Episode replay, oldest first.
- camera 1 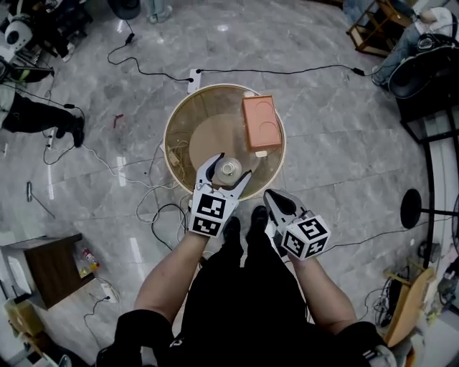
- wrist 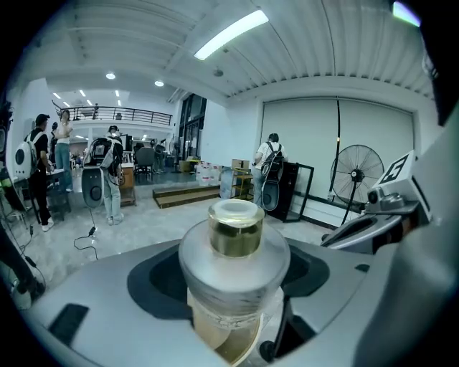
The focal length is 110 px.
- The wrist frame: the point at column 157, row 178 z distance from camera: 2.80 meters
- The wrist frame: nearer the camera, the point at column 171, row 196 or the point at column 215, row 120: the point at column 171, row 196
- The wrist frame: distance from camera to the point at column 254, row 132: 2.54 meters
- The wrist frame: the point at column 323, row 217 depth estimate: 1.65 meters
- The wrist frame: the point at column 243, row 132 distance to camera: 2.73 meters
